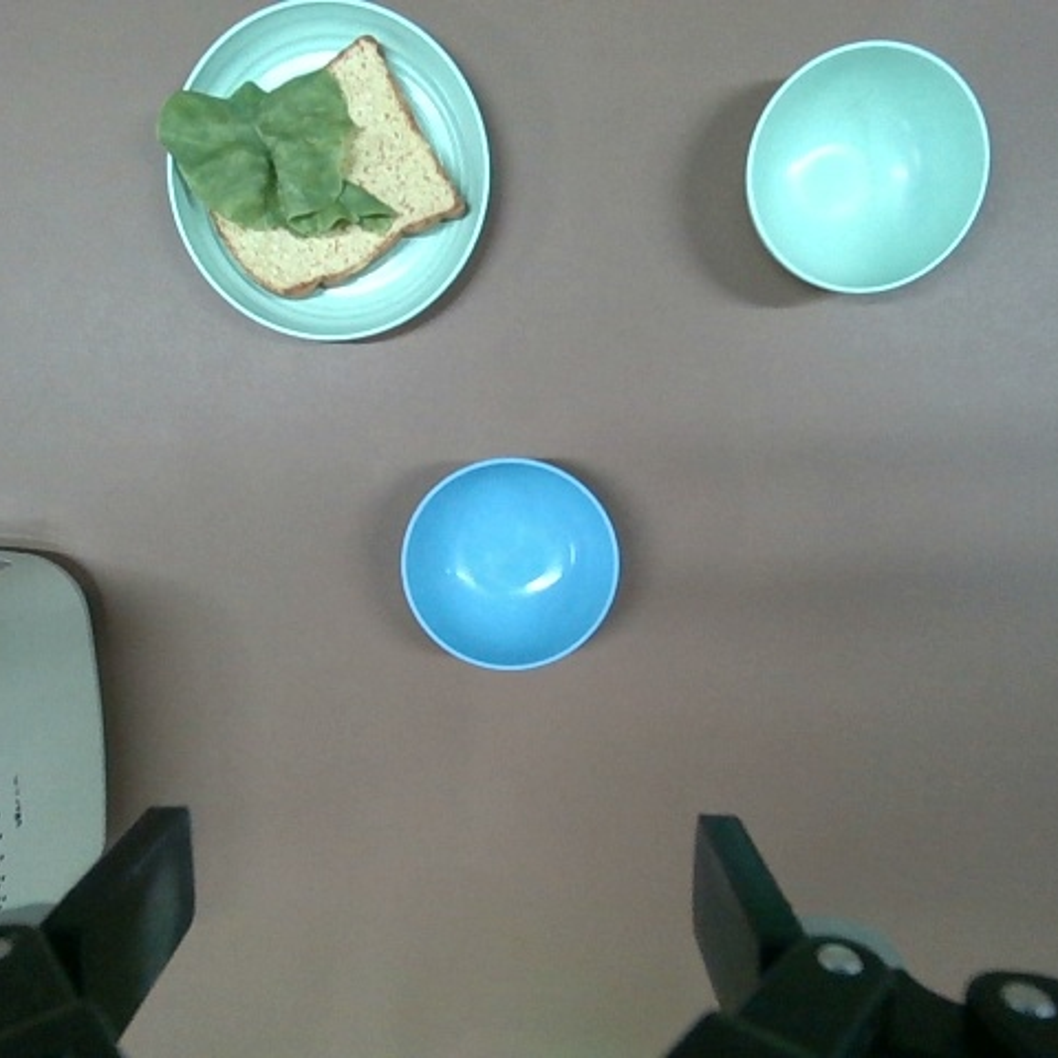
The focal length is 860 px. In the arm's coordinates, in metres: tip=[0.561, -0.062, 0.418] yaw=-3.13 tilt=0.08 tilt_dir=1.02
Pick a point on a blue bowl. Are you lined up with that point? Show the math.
Blue bowl: at (508, 541)
Where the gripper would land: (509, 535)
Error right in the picture ≈ -0.001 m
Error up in the picture ≈ -0.004 m
Picture right, in the arm's axes = (cos(yaw), sin(yaw)) = (cos(-3.13), sin(-3.13)) = (-1.000, -0.012)
Picture up, in the arm's axes = (-sin(yaw), cos(yaw)) = (0.012, -1.000)
Move = error right × picture right + error up × picture up = -0.001 × (-1.000, -0.012) + (-0.004) × (0.012, -1.000) = (0.001, 0.004) m
Target = tip + move = (0.561, -0.062) + (0.001, 0.004) = (0.562, -0.058) m
Length of the move = √(0.001² + 0.004²) = 0.004 m
Lined up (within 0.02 m)? 0.004 < 0.02, so yes
